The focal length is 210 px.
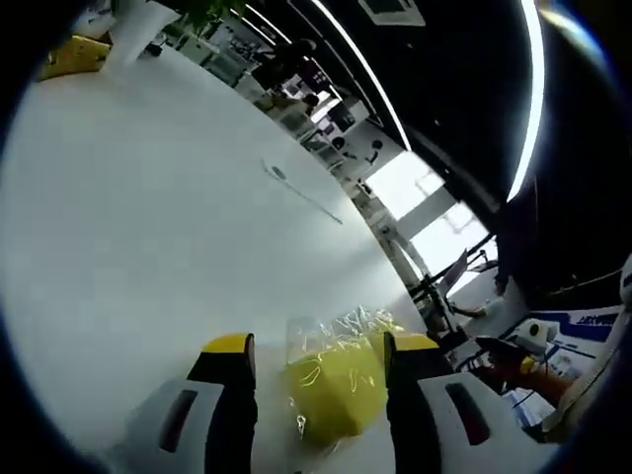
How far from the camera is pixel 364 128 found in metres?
6.310

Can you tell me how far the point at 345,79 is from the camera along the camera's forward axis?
531.9cm

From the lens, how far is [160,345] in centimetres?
7.8

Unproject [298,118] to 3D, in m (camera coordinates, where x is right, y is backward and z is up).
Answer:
(-0.261, -2.246, 1.432)

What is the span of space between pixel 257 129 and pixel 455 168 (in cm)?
474.8

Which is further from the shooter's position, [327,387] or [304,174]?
[304,174]

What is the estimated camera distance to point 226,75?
6.470 feet

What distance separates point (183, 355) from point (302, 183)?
1.607 ft

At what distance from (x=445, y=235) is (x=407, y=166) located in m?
2.292

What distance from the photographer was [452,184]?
4505 millimetres

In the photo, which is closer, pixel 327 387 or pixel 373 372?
pixel 327 387

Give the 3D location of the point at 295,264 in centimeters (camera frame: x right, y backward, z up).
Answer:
(-3.0, -25.8, -3.4)

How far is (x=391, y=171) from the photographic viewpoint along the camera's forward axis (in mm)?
5624

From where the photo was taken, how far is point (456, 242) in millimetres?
4262

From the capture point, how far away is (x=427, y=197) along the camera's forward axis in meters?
4.937

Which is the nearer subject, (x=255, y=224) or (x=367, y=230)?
(x=255, y=224)

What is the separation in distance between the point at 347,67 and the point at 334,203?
575.2 centimetres
